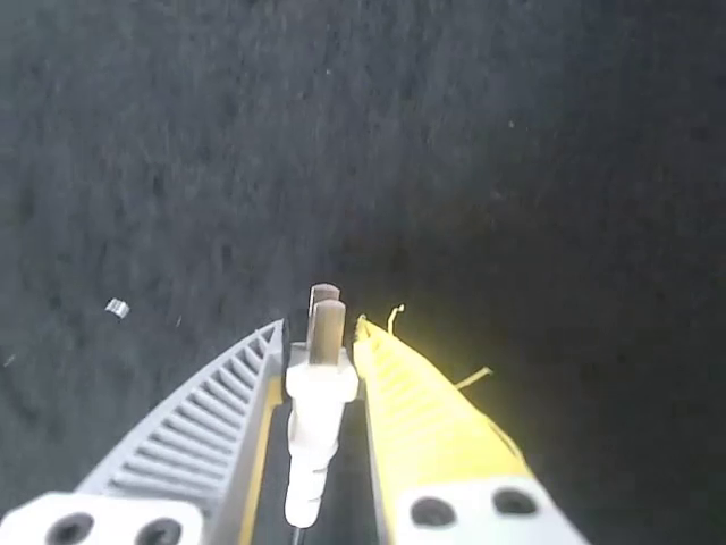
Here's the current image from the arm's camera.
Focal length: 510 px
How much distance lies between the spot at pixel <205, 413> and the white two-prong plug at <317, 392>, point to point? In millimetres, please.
Just about 26 millimetres.
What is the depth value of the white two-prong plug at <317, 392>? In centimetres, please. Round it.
Approximately 11 centimetres.
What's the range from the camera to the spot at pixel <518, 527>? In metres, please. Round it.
It's roughly 0.07 metres from the lens.
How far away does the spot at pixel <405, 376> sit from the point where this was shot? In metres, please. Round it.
Somewhere near 0.11 metres.
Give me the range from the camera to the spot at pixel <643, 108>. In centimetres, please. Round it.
Looks like 13 centimetres.
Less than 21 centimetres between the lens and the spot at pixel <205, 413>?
yes
